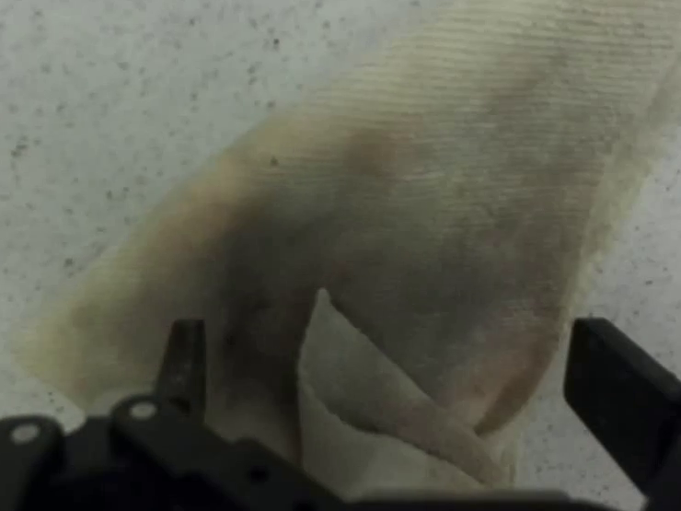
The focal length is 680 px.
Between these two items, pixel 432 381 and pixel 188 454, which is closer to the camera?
pixel 188 454

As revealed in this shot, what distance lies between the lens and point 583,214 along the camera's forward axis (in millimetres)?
192

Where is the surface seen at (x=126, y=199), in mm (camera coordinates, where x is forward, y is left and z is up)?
(172, 56, 15)

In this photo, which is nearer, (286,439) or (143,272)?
(143,272)

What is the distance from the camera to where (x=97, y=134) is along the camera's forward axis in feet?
0.54

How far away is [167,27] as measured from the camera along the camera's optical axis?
0.16 m

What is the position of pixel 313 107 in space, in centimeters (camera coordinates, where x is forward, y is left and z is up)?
(16.4, 0.7, 3.6)

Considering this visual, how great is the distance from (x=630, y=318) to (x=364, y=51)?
0.388ft

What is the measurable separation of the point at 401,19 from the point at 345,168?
0.125 ft

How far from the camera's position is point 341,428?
7.42 inches

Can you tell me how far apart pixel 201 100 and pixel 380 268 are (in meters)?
0.07

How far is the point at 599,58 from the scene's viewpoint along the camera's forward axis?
17.3 cm

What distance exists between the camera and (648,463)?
5.41 inches

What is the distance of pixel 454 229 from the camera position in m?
0.18

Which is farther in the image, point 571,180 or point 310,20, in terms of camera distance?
point 571,180

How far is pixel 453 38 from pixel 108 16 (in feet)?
0.27

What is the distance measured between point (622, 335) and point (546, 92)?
6.1cm

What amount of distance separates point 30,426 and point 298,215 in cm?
8.9

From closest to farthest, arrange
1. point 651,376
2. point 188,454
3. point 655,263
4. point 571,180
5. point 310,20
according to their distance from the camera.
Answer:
1. point 188,454
2. point 651,376
3. point 310,20
4. point 571,180
5. point 655,263

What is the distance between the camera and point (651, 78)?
17.9cm

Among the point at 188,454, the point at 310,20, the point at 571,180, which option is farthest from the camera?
the point at 571,180

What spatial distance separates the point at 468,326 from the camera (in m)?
0.20

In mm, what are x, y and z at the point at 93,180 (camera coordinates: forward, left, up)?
(168, 64, 19)
